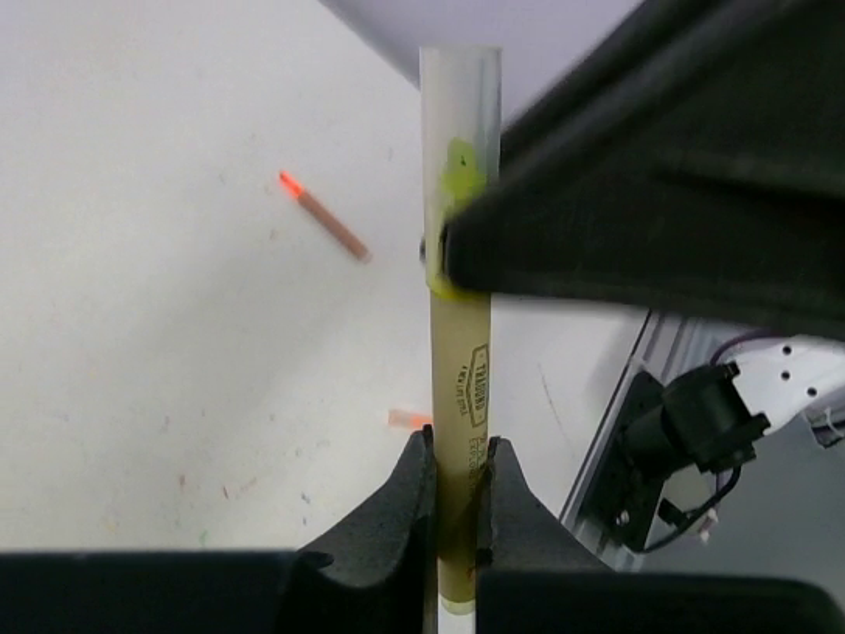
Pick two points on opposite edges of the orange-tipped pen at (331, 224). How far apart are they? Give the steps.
True size ≈ 10.9 cm
Edge pixels: (279, 174), (369, 260)
Size in the image = √((369 − 279)² + (260 − 174)²) = 124 px
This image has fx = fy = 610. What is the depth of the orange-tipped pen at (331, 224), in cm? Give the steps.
Depth = focal length × true size / size in the image = 610 × 10.9 / 124 = 53.6 cm
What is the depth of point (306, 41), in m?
0.636
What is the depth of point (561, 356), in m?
0.621
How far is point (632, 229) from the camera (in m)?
0.090
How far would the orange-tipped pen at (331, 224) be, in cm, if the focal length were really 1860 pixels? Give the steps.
Depth = focal length × true size / size in the image = 1860 × 10.9 / 124 = 163.5 cm
